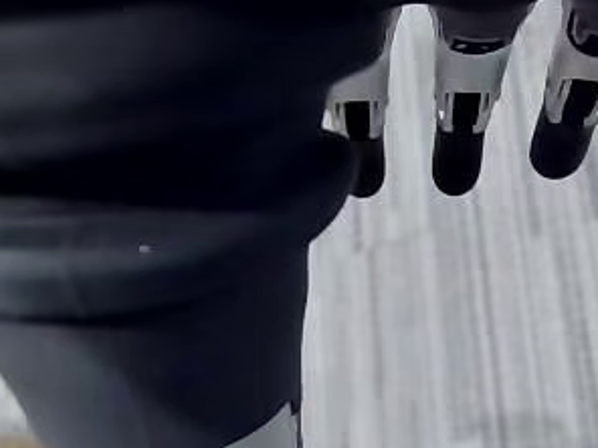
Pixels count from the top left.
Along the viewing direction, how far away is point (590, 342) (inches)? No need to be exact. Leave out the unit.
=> 24
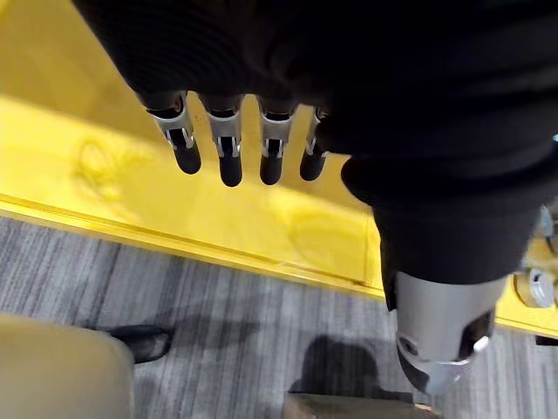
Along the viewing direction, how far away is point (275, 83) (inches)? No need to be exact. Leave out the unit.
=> 3
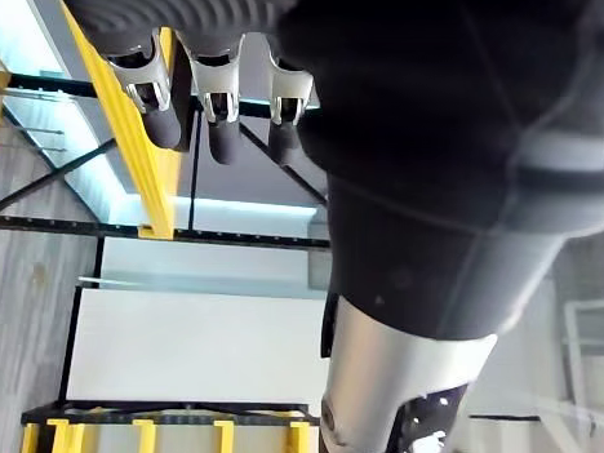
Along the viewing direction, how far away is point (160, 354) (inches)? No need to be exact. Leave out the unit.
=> 93
